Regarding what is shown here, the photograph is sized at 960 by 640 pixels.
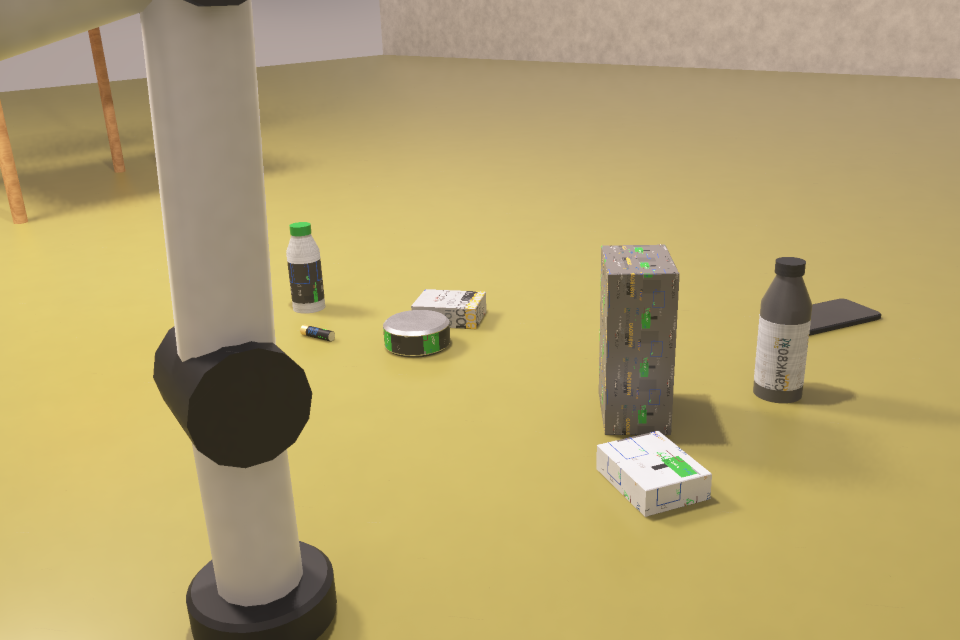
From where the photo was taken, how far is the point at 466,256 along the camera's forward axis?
1474 mm

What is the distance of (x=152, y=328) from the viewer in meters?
1.202

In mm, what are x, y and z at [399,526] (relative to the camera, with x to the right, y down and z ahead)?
(-69, 178, 738)

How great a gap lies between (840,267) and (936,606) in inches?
32.24

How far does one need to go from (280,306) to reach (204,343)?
75.4 centimetres

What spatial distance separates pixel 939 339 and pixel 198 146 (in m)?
0.949

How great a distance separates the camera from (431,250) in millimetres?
1515

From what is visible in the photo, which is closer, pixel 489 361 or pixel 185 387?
pixel 185 387

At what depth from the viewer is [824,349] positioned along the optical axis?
1.056 meters

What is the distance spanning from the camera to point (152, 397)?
0.993 m

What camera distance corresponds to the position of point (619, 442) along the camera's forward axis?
805mm

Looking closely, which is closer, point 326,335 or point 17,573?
point 17,573

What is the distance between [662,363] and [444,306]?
0.394m

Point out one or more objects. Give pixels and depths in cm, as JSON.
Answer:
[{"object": "box", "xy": [454, 306], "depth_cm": 115.6}, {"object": "battery", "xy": [317, 333], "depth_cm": 113.6}]

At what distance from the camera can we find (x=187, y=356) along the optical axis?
53.5 centimetres

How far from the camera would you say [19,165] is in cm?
245.4

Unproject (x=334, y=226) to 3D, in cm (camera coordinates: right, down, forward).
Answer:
(-28.7, -18.5, 169.3)

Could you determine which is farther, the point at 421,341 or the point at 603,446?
the point at 421,341
